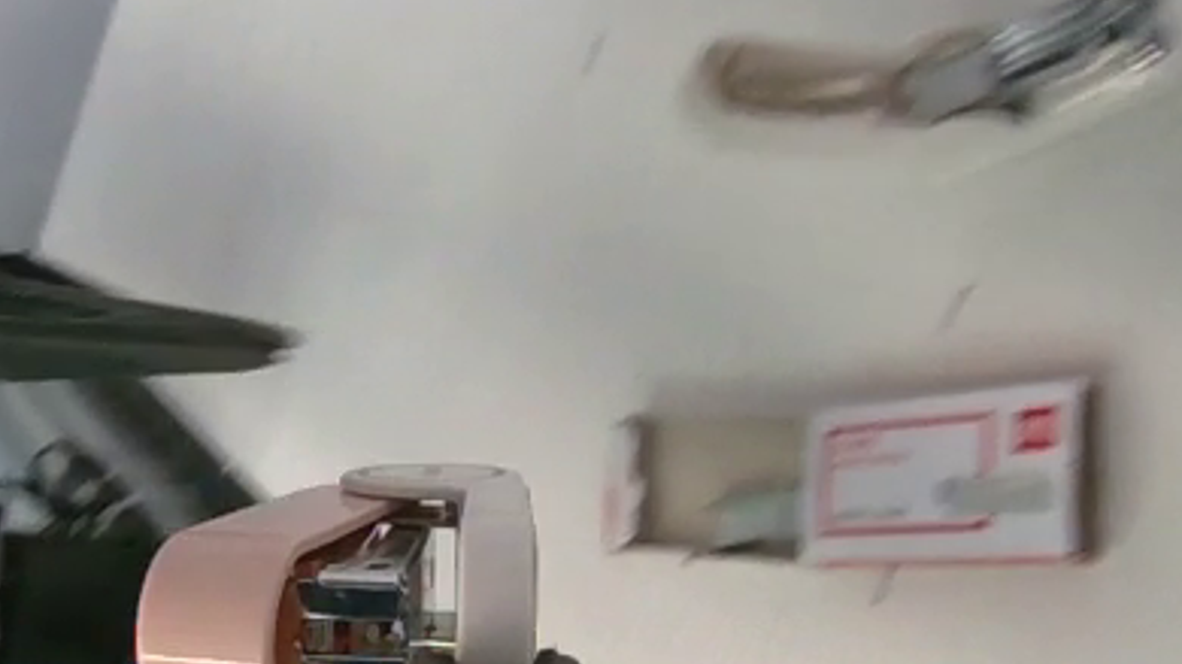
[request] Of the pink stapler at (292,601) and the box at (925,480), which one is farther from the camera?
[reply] the box
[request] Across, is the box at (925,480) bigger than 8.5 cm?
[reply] Nope
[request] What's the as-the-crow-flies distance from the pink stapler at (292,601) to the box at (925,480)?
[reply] Close to 19.3 cm.
